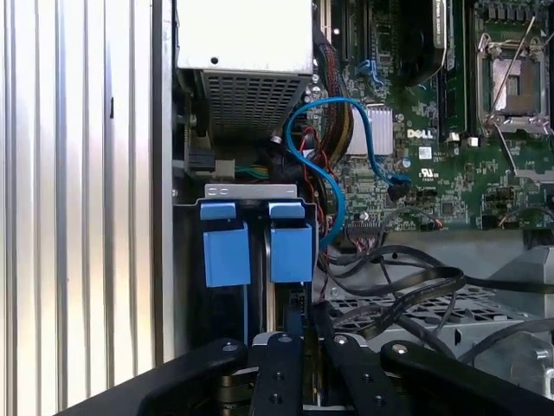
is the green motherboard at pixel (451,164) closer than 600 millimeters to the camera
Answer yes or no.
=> Yes.
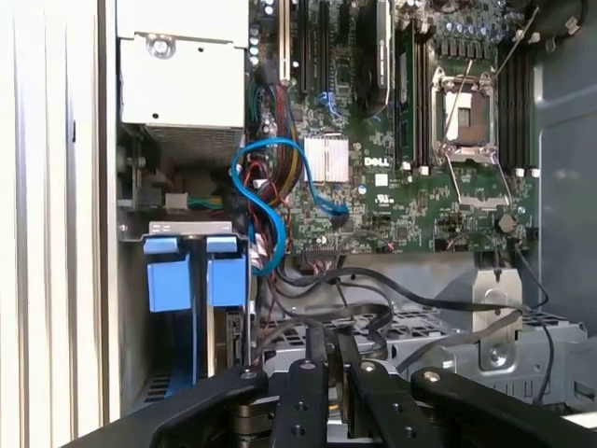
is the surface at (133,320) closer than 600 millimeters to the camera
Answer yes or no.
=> Yes.
